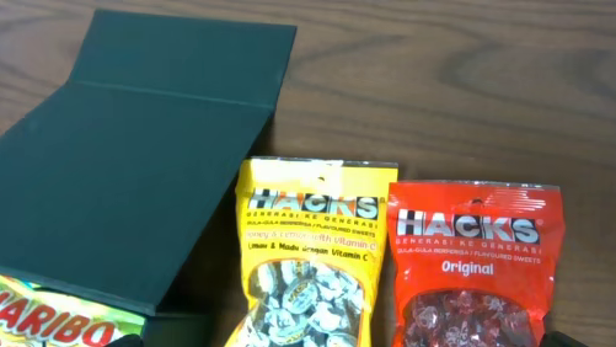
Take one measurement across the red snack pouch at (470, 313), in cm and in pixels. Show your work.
Actual span ≈ 8.5 cm
Opposite edges: (396, 309), (542, 318)
Apparent span = √((542 - 396)² + (318 - 309)²) = 146 px
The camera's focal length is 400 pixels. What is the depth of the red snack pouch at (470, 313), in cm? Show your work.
Depth = focal length · actual span / apparent span = 400 · 8.5 / 146 = 23.3 cm
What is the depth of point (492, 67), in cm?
30.2
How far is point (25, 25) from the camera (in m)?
0.384
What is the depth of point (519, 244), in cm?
24.7
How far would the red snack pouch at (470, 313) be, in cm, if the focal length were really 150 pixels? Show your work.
Depth = focal length · actual span / apparent span = 150 · 8.5 / 146 = 8.7 cm
